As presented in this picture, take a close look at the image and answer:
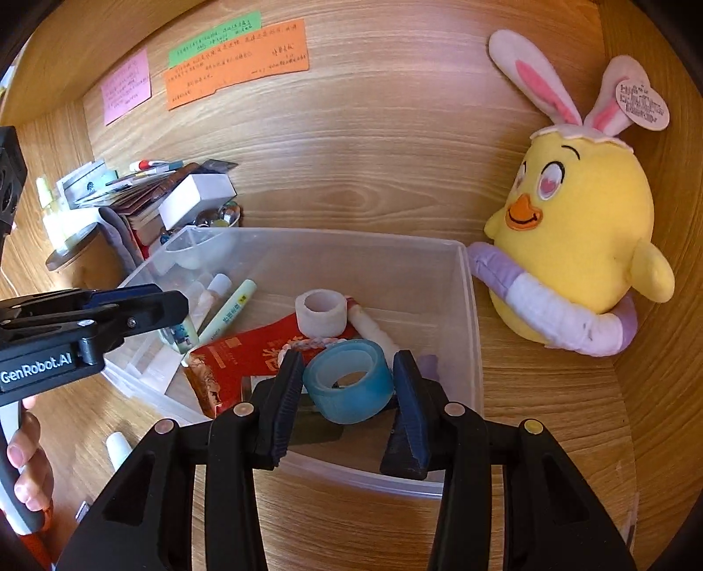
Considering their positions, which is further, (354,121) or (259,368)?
(354,121)

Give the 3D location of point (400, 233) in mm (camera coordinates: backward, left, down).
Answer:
(-307, -63, -68)

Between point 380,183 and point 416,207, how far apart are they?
48 mm

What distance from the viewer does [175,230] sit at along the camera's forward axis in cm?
27.7

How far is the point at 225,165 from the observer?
278mm

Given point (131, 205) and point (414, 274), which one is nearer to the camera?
point (414, 274)

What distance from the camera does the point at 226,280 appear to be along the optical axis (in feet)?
0.85

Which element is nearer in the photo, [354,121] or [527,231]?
[527,231]

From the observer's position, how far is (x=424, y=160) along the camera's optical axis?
0.25 meters

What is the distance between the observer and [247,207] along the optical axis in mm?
328

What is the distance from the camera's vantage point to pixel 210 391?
0.497 feet

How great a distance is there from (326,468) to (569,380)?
0.676 ft

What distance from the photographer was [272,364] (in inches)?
7.23

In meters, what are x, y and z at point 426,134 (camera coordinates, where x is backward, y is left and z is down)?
(-0.229, -0.079, -0.155)

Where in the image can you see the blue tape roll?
[348, 380]

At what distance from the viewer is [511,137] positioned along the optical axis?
0.20 meters

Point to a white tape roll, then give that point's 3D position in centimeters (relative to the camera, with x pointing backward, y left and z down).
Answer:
[321,312], at (-20.5, 1.9, 1.6)

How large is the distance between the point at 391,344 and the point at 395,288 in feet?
0.16

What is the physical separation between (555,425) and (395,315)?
165 mm
